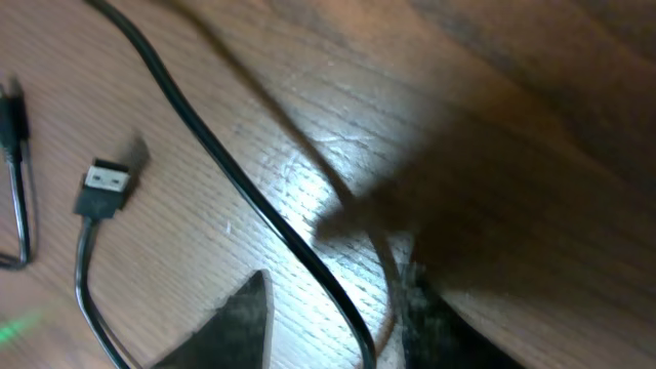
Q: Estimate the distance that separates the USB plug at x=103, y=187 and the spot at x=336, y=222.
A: about 9.2 cm
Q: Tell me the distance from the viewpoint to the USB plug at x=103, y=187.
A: about 12.6 cm
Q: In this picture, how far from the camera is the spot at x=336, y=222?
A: about 10.5 cm
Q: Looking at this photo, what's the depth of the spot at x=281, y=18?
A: about 9.3 cm
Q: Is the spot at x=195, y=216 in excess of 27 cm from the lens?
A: no
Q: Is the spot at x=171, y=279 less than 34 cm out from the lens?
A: yes
